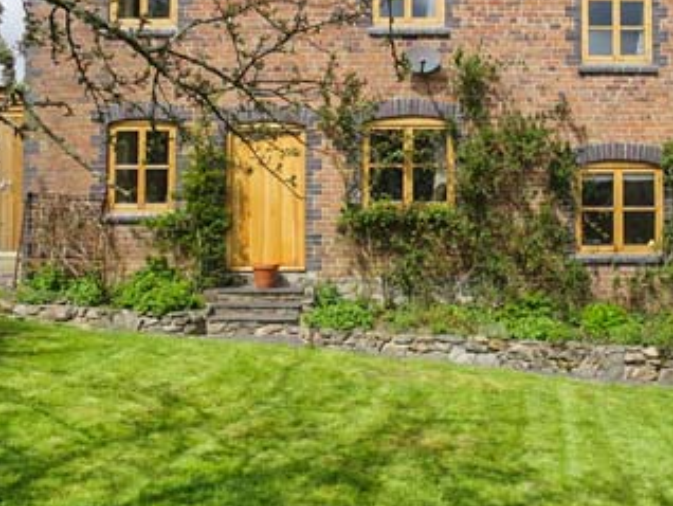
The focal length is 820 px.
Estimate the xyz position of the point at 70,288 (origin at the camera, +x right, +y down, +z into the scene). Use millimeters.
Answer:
(-4000, 511, 13087)

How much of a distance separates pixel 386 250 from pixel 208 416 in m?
6.52

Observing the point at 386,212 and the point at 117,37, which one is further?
the point at 386,212

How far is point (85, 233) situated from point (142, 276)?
4.43 ft

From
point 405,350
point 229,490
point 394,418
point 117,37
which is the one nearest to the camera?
point 117,37

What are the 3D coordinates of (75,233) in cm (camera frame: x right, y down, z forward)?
(-418, -34, 1378)

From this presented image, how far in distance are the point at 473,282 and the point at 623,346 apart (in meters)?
2.69

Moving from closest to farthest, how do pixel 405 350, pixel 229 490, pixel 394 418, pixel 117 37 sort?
1. pixel 117 37
2. pixel 229 490
3. pixel 394 418
4. pixel 405 350

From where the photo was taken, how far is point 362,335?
1216cm

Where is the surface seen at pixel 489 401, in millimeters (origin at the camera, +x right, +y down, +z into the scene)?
(1624, 1548, 8753)

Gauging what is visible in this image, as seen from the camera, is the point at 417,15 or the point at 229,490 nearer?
the point at 229,490

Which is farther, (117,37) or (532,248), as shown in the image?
(532,248)

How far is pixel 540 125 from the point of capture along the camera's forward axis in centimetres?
1317

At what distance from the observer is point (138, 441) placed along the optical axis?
21.3 ft

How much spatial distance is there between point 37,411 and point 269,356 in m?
3.41

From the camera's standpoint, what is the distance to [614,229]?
13.2m

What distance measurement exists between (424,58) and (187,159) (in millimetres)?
4229

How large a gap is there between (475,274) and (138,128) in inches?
236

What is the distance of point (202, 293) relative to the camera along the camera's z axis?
43.7 feet

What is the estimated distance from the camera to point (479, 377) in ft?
32.9

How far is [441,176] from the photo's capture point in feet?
43.8

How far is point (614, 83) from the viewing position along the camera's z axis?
519 inches

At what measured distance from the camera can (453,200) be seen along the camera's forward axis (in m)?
13.3
